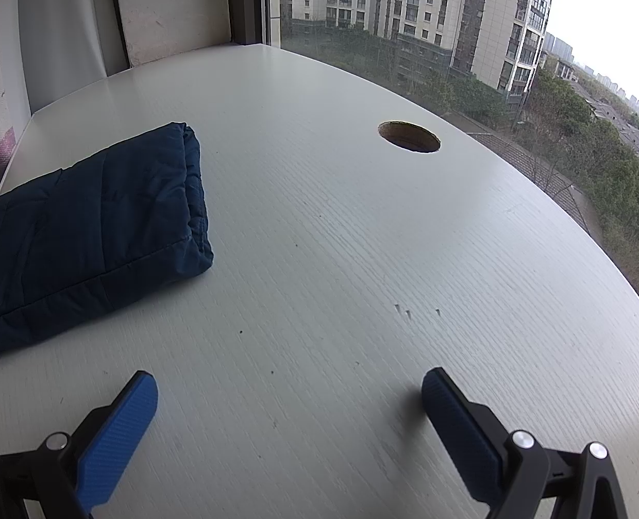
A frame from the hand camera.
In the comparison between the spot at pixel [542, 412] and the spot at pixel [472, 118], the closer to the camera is the spot at pixel [542, 412].
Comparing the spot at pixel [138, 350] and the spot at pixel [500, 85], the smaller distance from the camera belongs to the spot at pixel [138, 350].
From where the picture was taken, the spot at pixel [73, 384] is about 10.0cm away.
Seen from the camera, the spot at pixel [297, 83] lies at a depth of 31.4cm.
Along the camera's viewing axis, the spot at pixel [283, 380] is 11.3cm out.
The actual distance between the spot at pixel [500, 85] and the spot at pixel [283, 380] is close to 65.6cm.
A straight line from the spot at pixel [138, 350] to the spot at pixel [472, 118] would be 68.6cm long.
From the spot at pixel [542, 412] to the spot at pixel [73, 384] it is 21.2cm.
